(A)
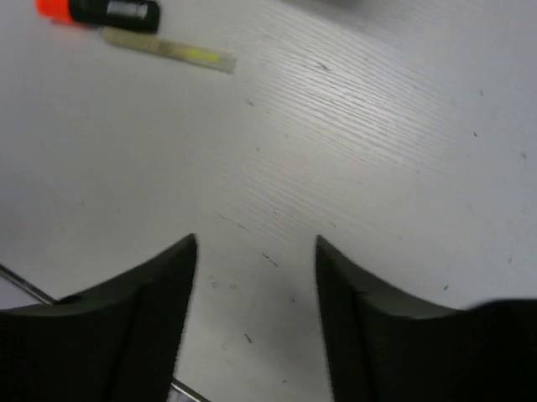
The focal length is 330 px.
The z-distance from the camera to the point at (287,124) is 25.3cm.
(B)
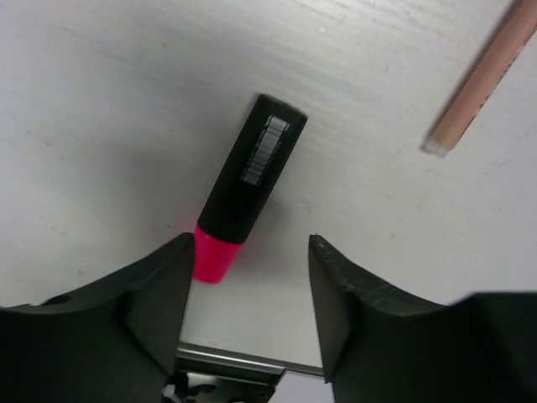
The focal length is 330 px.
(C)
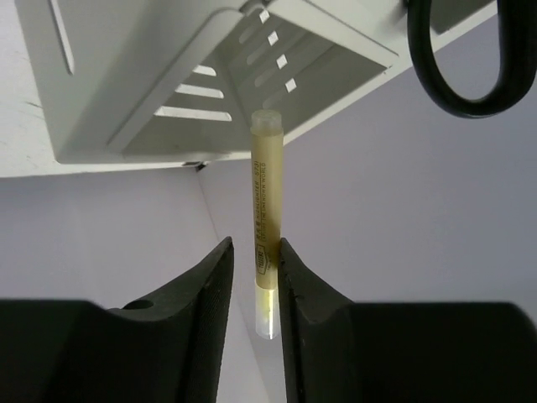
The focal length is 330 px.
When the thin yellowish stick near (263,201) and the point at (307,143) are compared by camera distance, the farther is the point at (307,143).
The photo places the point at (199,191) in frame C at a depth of 65.9cm.
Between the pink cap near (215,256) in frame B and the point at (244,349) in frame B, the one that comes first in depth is the pink cap near (215,256) in frame B.
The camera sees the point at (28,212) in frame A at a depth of 31.0cm.
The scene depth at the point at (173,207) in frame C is 60.5cm.
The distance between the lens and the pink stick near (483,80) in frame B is 13.9cm.
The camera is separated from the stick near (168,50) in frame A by 25.9cm.
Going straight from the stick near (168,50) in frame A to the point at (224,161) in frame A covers 9.8cm.
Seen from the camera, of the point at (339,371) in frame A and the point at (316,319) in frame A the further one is the point at (316,319) in frame A.
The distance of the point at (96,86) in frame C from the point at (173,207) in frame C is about 53.7cm.
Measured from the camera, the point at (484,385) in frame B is 3.3cm away.
